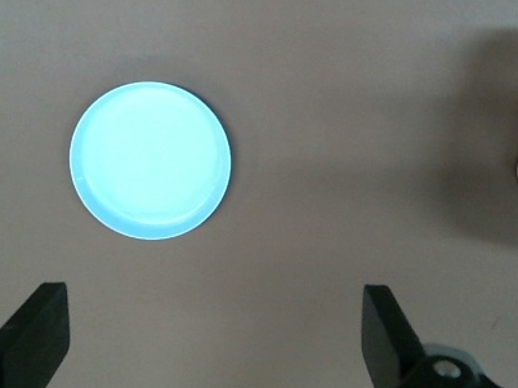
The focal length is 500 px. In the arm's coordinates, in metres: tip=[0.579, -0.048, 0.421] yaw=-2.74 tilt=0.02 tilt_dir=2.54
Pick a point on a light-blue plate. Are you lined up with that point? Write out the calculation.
Light-blue plate: pixel (148, 145)
Where the gripper would land: (233, 138)
Error right in the image ≈ -0.100 m
Error up in the image ≈ -0.005 m
Image right, in the arm's axes = (cos(yaw), sin(yaw)) = (cos(-2.74), sin(-2.74)) = (-0.920, -0.391)
Image up, in the arm's axes = (-sin(yaw), cos(yaw)) = (0.391, -0.920)
Move = error right * image right + error up * image up = -0.100 * (-0.920, -0.391) + (-0.005) * (0.391, -0.920) = (0.090, 0.044) m
New position = tip + move = (0.579, -0.048) + (0.090, 0.044) = (0.669, -0.004) m
Length of the move = sqrt(0.090^2 + 0.044^2) = 0.100 m
Lined up (within 0.02 m)? 0.100 >= 0.02, so no
